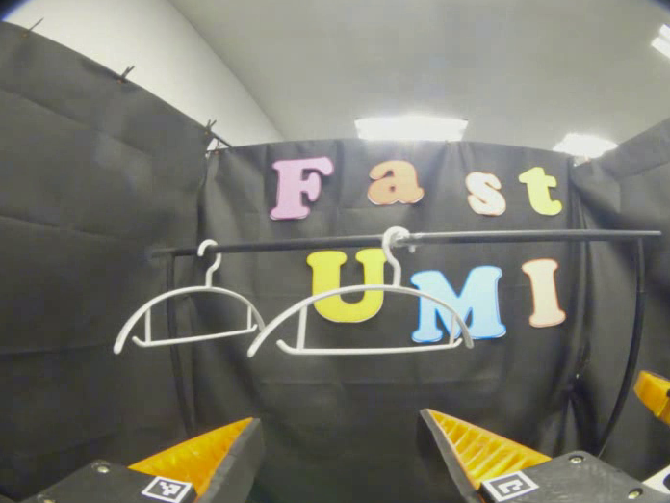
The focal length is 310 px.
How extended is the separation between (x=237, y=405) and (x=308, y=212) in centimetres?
58.2

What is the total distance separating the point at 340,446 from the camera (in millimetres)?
616

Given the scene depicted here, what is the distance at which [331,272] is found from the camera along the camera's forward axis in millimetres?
712

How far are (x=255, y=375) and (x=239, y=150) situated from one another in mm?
676

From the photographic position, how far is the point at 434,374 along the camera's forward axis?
0.622 m

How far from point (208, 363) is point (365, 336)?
0.397 metres

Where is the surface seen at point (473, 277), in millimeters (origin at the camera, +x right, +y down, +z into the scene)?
(316, 66, 650)

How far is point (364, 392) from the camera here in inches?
24.86

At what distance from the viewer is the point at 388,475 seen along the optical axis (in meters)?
0.593

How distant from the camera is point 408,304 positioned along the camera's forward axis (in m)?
0.671

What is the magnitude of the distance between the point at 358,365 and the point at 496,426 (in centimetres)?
42.4

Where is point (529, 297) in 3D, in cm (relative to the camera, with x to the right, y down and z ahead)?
(46.8, 11.9, 62.4)

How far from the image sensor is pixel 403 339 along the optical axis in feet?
2.173

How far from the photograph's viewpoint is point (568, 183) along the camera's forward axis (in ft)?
2.253

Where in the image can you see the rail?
(492, 235)
